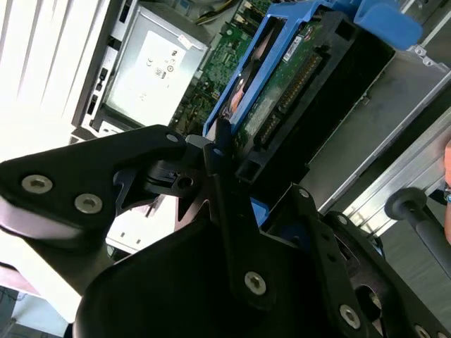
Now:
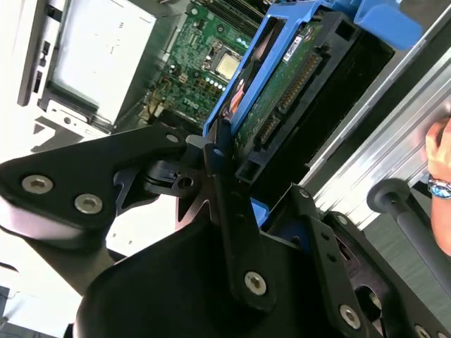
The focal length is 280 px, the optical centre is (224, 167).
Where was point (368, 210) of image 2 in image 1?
[385, 217]
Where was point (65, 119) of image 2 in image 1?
hidden
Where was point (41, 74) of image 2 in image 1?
[97, 97]
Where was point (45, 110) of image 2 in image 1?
[97, 131]
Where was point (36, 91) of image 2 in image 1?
[90, 113]
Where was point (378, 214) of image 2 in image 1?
[395, 221]
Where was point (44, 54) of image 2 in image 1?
[101, 80]
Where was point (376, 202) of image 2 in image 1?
[394, 210]
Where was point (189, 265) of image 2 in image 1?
on the gripper
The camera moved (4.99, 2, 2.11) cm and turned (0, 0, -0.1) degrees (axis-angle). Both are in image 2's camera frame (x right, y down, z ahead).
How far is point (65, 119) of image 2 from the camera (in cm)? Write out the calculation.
In image 1: hidden, so can't triangulate
Depth by eye ≈ 31.3 cm
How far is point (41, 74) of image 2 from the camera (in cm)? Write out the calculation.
In image 1: (97, 97)
Lens distortion: small
With the camera's turn undone = (97, 97) rotated by (0, 0, 0.1) degrees = (97, 97)
Shift in x = 97 − 41 = 56 px
Pixels from centre = 97 − 224 = -127 px
Depth = (focal length × move right − pixels from centre × move ahead) ÷ shift = (280 × 4.99 − (-127) × 2.11) ÷ 56 = (1397.2 − (-267.97)) ÷ 56 = 1665.17 ÷ 56 = 29.7 cm
